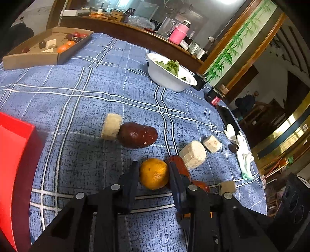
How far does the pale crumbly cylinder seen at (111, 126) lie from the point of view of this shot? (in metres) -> 0.118 m from the camera.
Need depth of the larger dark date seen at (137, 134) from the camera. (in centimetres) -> Estimated at 13.0 cm.
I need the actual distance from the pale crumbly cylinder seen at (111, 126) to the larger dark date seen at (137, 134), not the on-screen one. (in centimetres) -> 3.0 cm or so.
